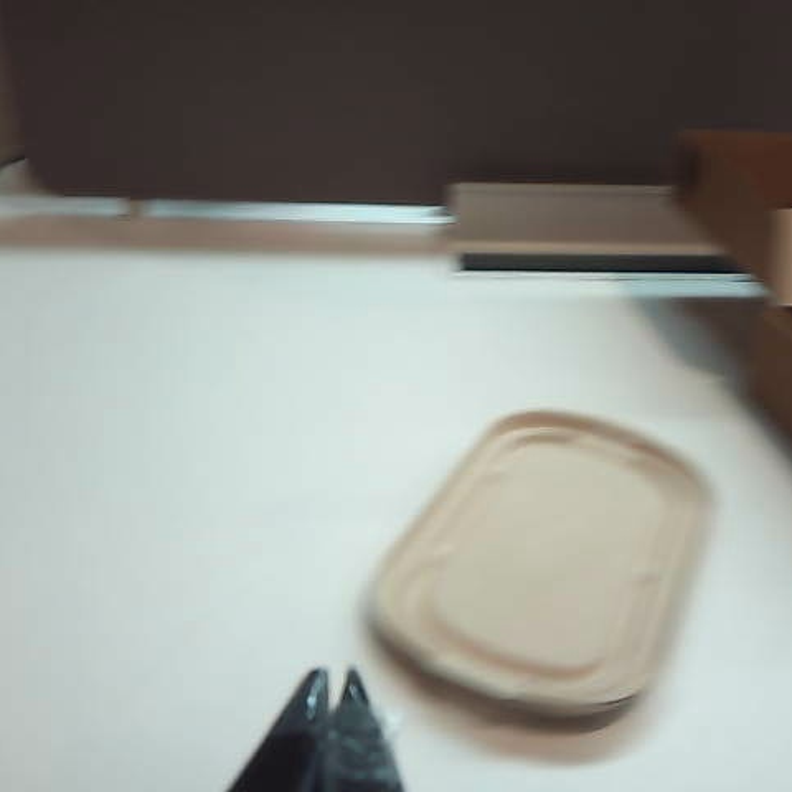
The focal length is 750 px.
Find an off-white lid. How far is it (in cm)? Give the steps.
Position in the image: (532, 586)
Edge pixels: (426, 511), (674, 609)
Size in pixels = sqrt((674 - 426)**2 + (609 - 511)**2) = 267 px
Real size ~ 11.9 cm
Distance = focal length * real size / size in pixels = 750 * 11.9 / 267 = 33.4 cm
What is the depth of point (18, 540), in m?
0.346
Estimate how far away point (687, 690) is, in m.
0.289
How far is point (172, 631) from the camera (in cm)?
30.4
